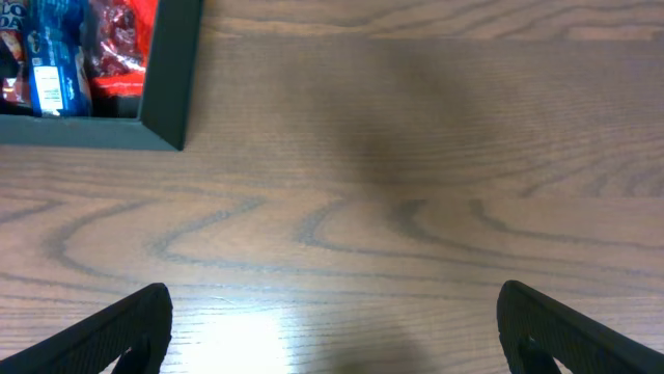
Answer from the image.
Prompt: how much do we shift the wrist sideways to center the fingers on the box at (x=153, y=130)
(in millimetres)
Response: left: 142 mm

Prompt: By how much should the gripper move forward to bring its tips level with the box at (x=153, y=130), in millimetres?
Response: 189 mm

